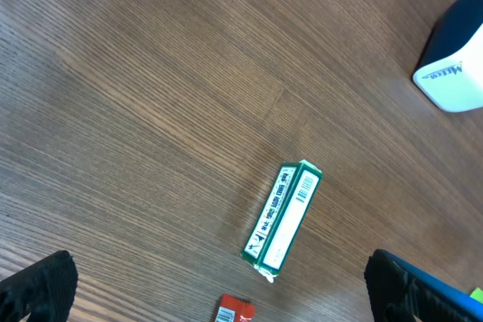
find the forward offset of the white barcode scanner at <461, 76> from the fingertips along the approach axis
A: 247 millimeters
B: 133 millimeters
A
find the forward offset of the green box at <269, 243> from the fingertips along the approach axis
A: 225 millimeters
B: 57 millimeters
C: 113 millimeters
C
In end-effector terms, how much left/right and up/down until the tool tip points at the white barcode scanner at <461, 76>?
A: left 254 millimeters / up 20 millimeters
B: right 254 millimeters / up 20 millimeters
B
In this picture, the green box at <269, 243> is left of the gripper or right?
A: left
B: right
B
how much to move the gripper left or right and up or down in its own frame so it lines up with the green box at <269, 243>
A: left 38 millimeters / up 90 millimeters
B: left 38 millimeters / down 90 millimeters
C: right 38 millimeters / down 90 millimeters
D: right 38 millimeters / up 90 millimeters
C
